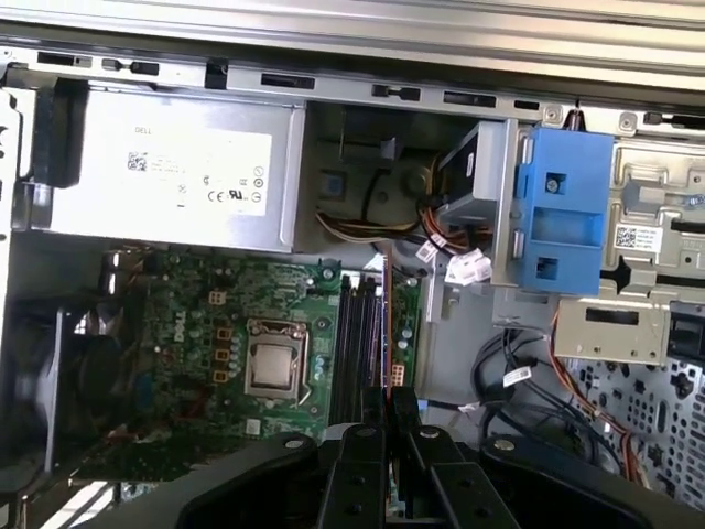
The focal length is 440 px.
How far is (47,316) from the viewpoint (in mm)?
237

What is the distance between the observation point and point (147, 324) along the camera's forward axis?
1.226 feet

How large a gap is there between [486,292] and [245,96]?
0.874 feet

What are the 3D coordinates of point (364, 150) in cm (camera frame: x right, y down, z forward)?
(0.6, -6.3, 23.2)

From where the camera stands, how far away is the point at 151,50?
8.33 inches

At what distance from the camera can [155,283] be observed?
0.371 metres

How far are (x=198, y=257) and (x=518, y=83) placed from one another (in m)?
0.279

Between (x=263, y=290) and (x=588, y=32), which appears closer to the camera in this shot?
(x=588, y=32)

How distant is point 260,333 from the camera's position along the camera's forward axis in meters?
0.369

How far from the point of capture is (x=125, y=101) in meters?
0.226

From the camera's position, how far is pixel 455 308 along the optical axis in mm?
391

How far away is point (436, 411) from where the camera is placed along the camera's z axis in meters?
0.392

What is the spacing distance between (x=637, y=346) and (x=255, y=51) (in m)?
0.249

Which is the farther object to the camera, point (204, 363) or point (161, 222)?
point (204, 363)

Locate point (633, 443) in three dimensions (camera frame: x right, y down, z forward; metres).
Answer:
(0.201, 0.125, 0.307)

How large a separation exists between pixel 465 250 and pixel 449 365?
4.30 inches

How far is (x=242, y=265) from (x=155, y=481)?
0.569ft

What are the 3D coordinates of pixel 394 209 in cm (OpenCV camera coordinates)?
(3.6, -5.2, 38.0)

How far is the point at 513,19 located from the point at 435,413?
311mm

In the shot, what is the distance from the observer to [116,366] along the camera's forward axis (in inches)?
11.65

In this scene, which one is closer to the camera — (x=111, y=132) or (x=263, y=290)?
(x=111, y=132)
